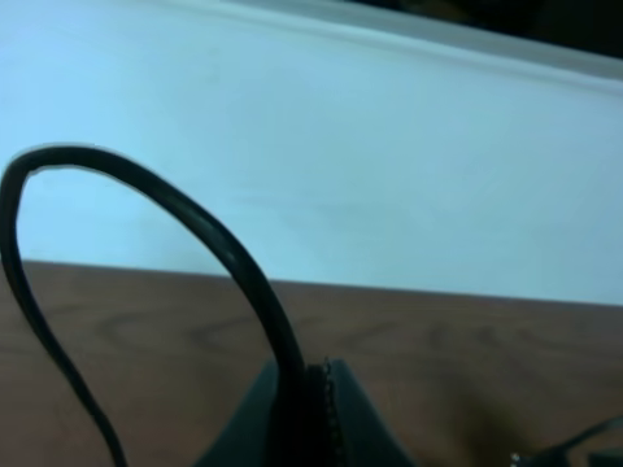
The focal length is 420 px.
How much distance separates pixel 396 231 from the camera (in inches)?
23.38

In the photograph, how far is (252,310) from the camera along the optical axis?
58.2 cm

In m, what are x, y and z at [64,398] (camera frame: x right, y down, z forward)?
(-0.263, 0.176, 0.441)

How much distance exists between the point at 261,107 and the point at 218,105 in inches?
1.79

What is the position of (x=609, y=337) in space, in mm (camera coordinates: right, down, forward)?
(493, 173, 699)

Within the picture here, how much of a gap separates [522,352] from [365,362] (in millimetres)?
257

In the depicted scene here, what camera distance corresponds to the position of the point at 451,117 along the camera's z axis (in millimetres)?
484

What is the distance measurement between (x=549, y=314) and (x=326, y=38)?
58.6cm

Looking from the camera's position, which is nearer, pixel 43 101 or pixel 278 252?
pixel 43 101

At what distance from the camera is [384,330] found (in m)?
0.608

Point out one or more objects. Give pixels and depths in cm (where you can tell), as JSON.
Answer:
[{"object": "black cable", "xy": [212, 240]}, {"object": "pale wall", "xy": [408, 155], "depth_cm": 51.3}]

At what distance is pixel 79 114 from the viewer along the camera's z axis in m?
0.438

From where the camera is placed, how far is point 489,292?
704mm

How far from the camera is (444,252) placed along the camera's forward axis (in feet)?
2.065

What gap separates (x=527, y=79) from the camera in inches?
18.28

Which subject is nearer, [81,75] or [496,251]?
[81,75]

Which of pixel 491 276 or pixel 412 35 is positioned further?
pixel 491 276

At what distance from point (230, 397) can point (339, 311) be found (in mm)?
202
